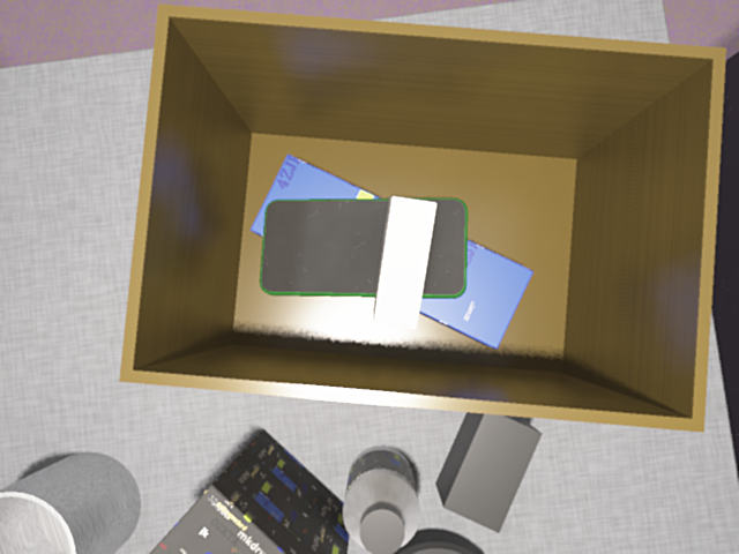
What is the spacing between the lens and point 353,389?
12.30 inches

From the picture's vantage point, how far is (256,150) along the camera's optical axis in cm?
53.9

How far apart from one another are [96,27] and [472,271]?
1.319 meters

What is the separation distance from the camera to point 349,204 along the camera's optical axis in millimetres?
450

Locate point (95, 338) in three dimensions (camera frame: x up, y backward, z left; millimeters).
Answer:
(-54, -535, 241)

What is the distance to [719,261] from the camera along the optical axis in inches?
34.97

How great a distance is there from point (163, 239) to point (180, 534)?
175 millimetres

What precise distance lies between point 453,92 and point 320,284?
0.161 metres

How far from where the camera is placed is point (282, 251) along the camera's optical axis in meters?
0.451

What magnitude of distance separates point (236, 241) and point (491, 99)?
0.239 meters

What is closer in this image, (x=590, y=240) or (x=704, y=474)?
(x=590, y=240)

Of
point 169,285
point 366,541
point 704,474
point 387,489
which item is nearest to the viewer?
point 169,285

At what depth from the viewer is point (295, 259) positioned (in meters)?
0.448

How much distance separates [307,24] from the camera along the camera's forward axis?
0.322 m

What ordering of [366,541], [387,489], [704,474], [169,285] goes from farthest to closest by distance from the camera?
[704,474] > [387,489] > [366,541] > [169,285]

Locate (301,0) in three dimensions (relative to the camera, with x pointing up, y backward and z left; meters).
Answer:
(0.641, -1.411, 0.157)

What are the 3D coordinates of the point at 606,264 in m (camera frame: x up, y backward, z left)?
(0.009, -0.443, -0.173)

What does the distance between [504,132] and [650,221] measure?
0.469 ft

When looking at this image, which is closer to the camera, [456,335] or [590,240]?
[590,240]

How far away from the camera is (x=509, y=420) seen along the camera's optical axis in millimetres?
465

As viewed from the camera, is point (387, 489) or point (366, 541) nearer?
point (366, 541)

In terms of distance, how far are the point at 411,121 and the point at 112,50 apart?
3.943 ft

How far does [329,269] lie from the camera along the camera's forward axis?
44.3 centimetres
